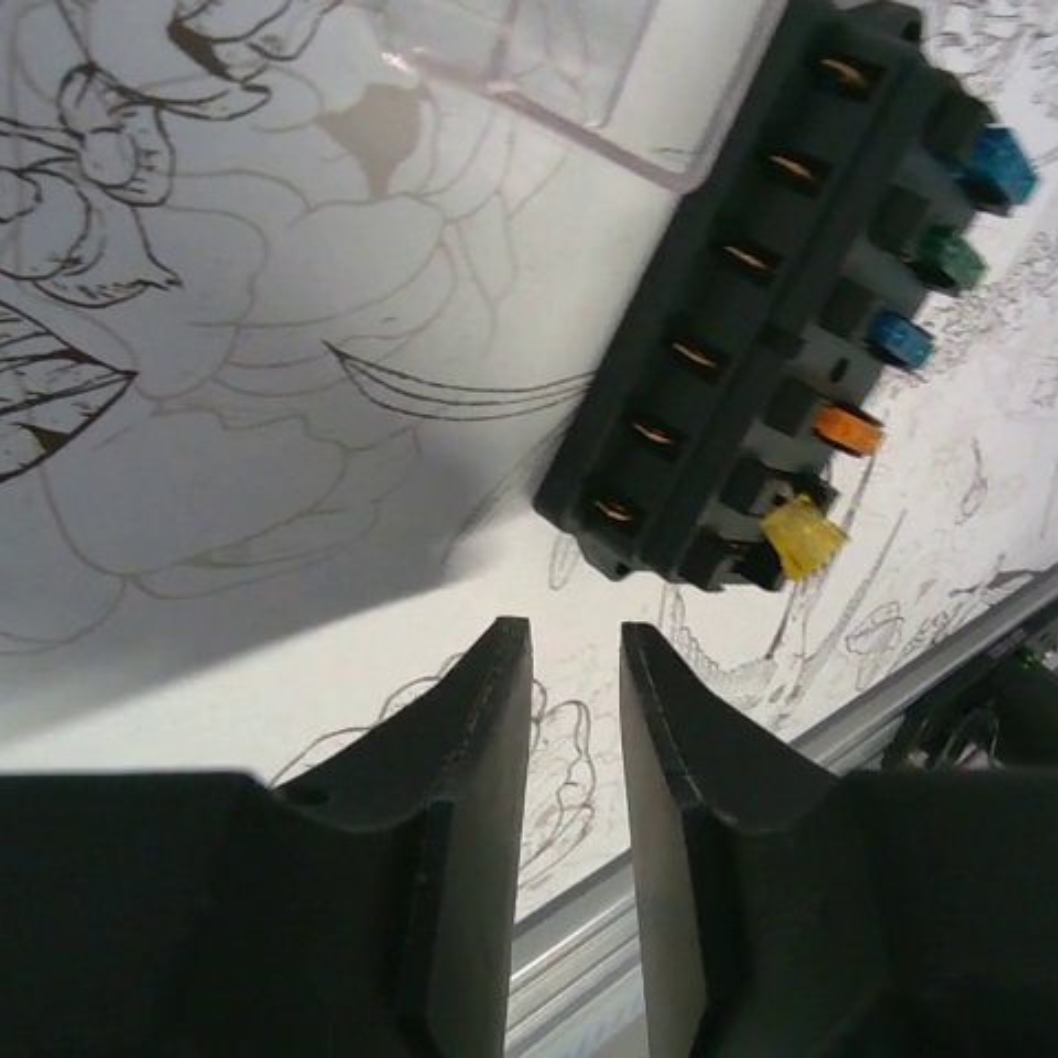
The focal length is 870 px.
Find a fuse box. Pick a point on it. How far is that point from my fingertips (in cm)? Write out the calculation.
Where the fingertips would meet: pixel (546, 636), depth: about 15.0 cm
Fuse box: pixel (728, 331), depth: about 14.5 cm
Forward = object depth - fingertip depth = 14.5 - 15.0 = -0.5 cm
Right of the fingertips: about 3.1 cm
Down from the fingertips: about -5.2 cm
Distance = sqrt(forward^2 + right^2 + down^2) = sqrt((-0.5)^2 + 3.1^2 + (-5.2)^2) = 6.1 cm
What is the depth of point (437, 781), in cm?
7.9
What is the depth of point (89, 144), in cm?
8.4
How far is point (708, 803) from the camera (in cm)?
7.1
